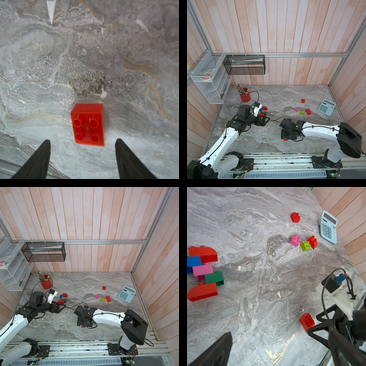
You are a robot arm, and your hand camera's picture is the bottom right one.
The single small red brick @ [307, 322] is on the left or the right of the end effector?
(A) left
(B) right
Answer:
B
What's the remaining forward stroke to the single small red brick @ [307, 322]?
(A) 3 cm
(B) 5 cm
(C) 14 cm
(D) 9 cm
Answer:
C
